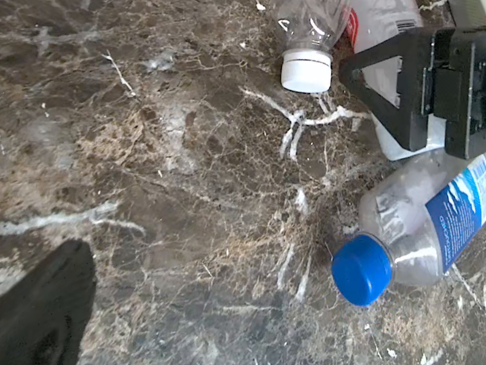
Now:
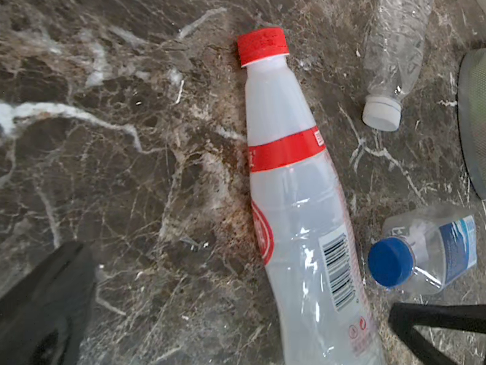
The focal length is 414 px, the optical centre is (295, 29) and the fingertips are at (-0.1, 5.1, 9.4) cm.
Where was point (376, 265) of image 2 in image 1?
[343, 282]
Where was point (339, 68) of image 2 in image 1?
[229, 40]
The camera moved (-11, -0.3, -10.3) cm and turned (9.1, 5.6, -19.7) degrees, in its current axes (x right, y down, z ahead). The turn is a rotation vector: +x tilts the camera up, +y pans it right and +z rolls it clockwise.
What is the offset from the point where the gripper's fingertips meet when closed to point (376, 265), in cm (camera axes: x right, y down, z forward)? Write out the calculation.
In image 1: (343, 282)
Lens distortion: small
Corrected for the turn = (343, 282) rotated by (-9.1, -5.6, 19.7) degrees = (195, 377)
Disparity in x = 195 - 376 = -181 px
Pixels from centre = 195 - 295 = -100 px
Depth = (focal length × move right - pixels from centre × move ahead) / disparity = (414 × (-11) - (-100) × (-10.3)) / (-181) = (-4554 - 1030) / (-181) = -5584 / (-181) = 30.9 cm
Right of the camera ≈ 6.0 cm
Down from the camera ≈ 16.5 cm
Offset = (right, down, depth) - fingertips = (6.0, 16.5, 30.9) - (-0.1, 5.1, 9.4) = (6.1, 11.4, 21.5) cm
Is that point where the fingertips would close? no
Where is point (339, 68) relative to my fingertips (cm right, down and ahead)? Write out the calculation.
In image 1: (229, 40)
Lens distortion: small
Corrected for the turn = (229, 40) rotated by (-9.1, -5.6, 19.7) degrees = (175, 75)
Disparity in x = 175 - 339 = -164 px
Pixels from centre = 175 - 295 = -120 px
Depth = (focal length × move right - pixels from centre × move ahead) / disparity = (414 × (-11) - (-120) × (-10.3)) / (-164) = (-4554 - 1236) / (-164) = -5790 / (-164) = 35.3 cm
Right of the camera ≈ 3.8 cm
Down from the camera ≈ 3.0 cm
Offset = (right, down, depth) - fingertips = (3.8, 3.0, 35.3) - (-0.1, 5.1, 9.4) = (3.9, -2.1, 25.9) cm
Is that point where the fingertips would close? no
